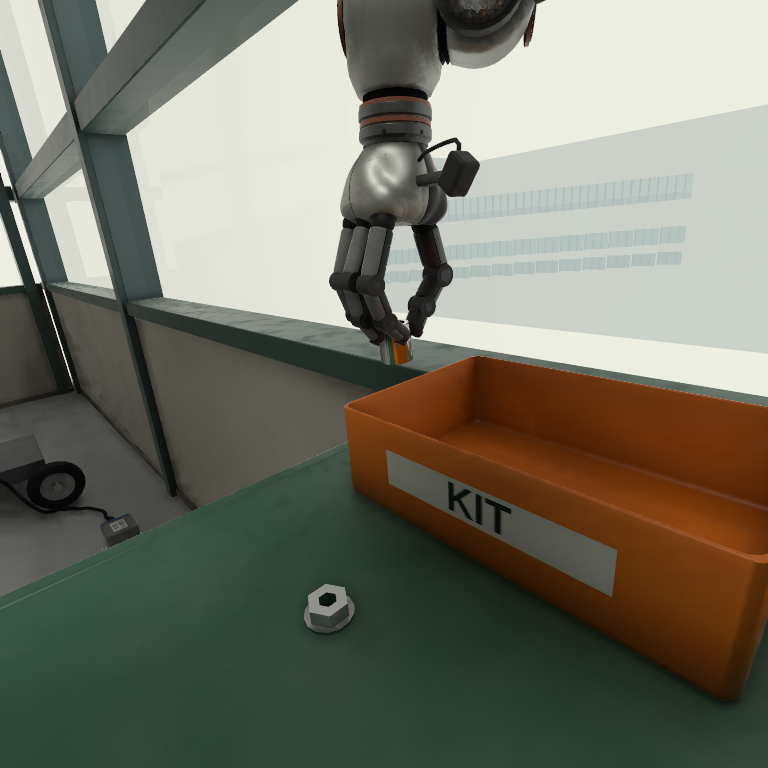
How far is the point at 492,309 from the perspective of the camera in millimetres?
27664

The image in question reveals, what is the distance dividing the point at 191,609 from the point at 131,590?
45 mm

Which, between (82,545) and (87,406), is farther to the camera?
(87,406)

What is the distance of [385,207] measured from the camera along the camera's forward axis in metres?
0.34

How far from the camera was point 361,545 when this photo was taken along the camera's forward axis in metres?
0.28

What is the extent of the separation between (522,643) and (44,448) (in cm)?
270.3

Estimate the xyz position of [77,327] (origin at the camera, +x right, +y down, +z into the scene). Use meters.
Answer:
(-1.698, -0.313, 2.486)

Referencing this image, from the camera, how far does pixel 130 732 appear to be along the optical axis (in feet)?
0.60

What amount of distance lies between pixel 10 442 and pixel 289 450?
5.453 feet

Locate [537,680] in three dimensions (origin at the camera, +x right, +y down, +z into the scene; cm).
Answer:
(6.5, 12.6, 19.1)

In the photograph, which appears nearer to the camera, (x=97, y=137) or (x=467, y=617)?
(x=467, y=617)

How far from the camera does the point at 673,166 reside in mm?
19059

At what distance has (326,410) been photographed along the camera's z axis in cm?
75.6

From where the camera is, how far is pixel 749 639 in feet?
0.54

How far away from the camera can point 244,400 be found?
1007 mm

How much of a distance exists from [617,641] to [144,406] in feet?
6.22

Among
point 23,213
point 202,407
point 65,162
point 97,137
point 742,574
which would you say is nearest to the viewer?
point 742,574

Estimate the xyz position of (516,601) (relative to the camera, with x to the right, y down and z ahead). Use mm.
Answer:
(68, 112, 232)

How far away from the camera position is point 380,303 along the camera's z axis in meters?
0.36

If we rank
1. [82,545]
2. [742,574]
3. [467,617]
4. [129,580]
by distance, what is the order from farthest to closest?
[82,545]
[129,580]
[467,617]
[742,574]

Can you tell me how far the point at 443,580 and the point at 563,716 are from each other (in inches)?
3.33

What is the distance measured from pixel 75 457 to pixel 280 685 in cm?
239.6

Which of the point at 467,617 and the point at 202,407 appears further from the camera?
the point at 202,407
